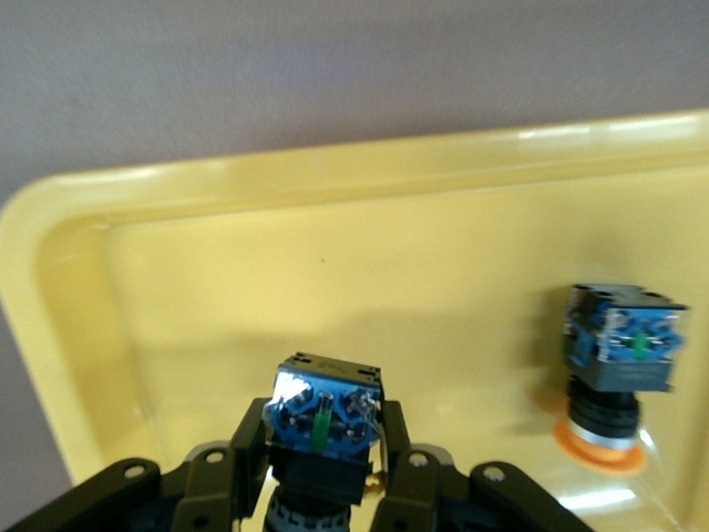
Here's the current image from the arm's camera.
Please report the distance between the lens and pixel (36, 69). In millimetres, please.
157 millimetres

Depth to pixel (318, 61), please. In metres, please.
0.163 metres

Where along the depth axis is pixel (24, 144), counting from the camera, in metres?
0.165 metres

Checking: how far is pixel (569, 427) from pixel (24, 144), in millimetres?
262 millimetres

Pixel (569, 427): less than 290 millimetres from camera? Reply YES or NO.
YES

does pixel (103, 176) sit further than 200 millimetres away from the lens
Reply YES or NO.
NO

